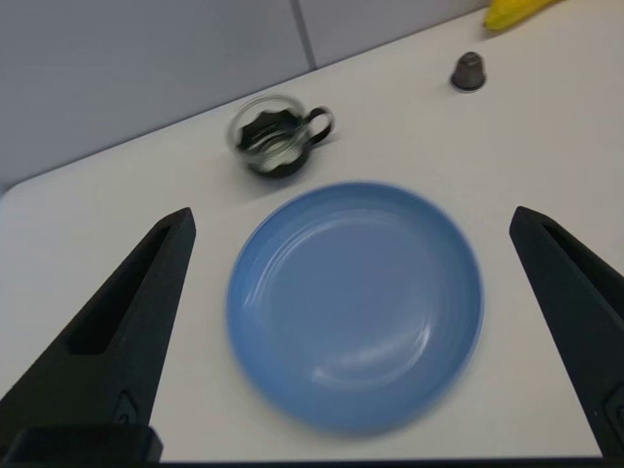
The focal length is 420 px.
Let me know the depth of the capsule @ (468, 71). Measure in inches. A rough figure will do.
16 inches
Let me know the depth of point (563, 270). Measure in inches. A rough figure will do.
4 inches
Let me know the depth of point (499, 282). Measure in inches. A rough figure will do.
13 inches
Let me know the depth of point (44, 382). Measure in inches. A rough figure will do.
3 inches
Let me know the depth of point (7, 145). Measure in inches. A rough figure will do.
19 inches
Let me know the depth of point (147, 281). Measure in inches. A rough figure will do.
4 inches
